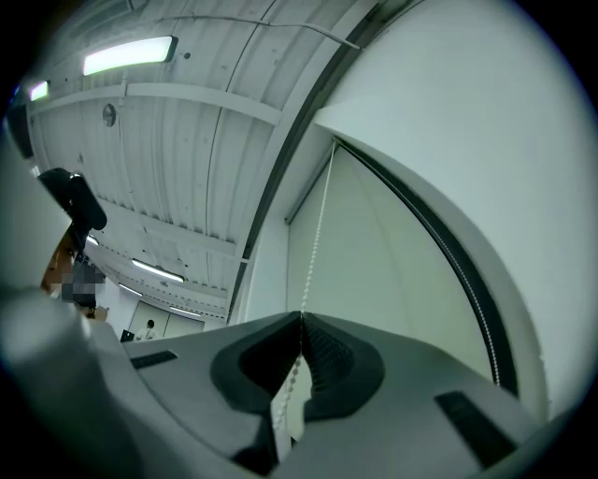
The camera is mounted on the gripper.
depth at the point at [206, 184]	49.4 in.
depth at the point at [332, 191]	28.8 in.
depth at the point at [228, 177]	48.2 in.
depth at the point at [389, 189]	15.3 in.
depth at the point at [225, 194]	53.3 in.
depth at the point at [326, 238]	25.8 in.
